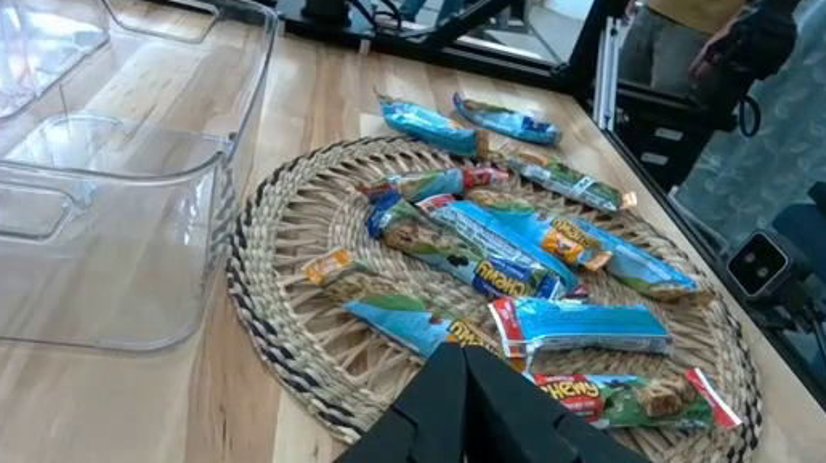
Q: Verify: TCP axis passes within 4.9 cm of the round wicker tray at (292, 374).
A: no
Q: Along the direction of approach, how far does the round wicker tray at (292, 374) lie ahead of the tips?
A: approximately 12.0 cm
